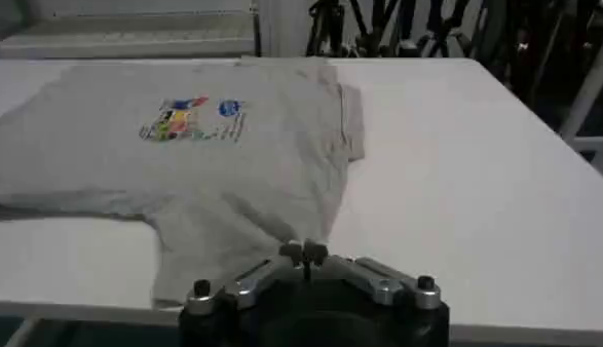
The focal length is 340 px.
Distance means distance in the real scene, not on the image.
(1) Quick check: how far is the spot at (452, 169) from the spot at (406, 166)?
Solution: Best guess: 56 mm.
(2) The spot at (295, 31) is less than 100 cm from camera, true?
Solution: No
